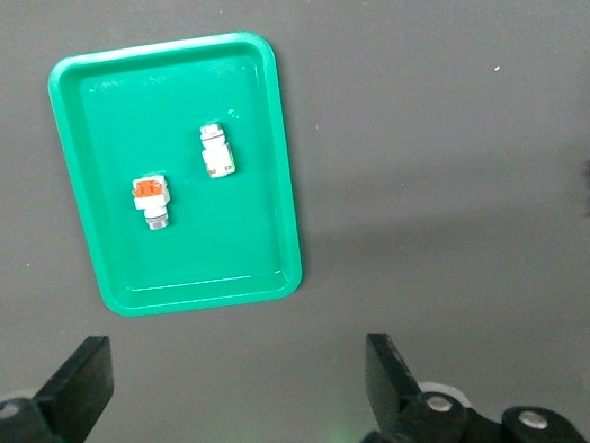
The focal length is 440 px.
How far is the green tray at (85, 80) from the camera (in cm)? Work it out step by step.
True size ≈ 33.1 cm
Opposite edges: (158, 44), (197, 308)
Apparent size = √((197 - 158)² + (308 - 44)²) = 267 px
Distance = focal length · true size / apparent size = 440 · 33.1 / 267 = 54.5 cm
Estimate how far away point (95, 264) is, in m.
0.554
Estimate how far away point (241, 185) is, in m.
0.558
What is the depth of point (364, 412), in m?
0.651
